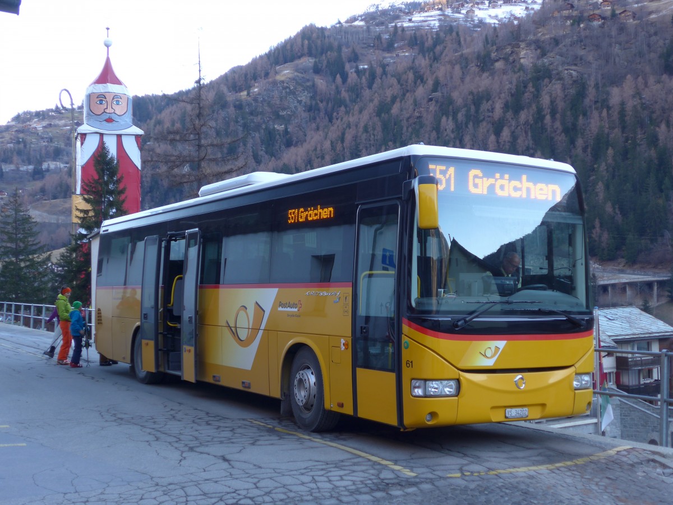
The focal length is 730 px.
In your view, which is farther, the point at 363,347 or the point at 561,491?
the point at 363,347

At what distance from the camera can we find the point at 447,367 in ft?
22.7

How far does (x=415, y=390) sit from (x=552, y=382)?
1547 millimetres

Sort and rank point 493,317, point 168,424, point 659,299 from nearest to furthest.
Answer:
point 493,317 → point 168,424 → point 659,299

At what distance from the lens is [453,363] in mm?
6949

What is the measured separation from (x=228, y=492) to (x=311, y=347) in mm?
2675

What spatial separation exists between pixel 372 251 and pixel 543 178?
202cm

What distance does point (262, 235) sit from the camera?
9.77m

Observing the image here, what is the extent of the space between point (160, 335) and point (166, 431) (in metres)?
3.97

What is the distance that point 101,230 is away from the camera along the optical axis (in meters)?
16.1

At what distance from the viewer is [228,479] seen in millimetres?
6398

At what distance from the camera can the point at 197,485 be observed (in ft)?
20.4

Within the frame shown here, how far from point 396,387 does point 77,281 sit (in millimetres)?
45726

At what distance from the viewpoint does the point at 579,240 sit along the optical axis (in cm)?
782

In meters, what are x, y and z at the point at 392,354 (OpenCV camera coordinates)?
(0.55, 1.00, 7.18)

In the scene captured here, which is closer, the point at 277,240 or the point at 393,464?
the point at 393,464

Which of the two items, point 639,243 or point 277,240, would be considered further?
point 639,243

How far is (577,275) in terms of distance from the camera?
7.71 m

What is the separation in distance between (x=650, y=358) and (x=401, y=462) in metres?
3.72

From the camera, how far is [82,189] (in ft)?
184

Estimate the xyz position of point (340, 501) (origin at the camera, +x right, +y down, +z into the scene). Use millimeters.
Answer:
(29, 1949, 5734)

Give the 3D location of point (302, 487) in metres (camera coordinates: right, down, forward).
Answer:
(-0.28, 1.96, 6.12)

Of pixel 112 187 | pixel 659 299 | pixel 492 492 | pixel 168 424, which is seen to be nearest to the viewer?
pixel 492 492
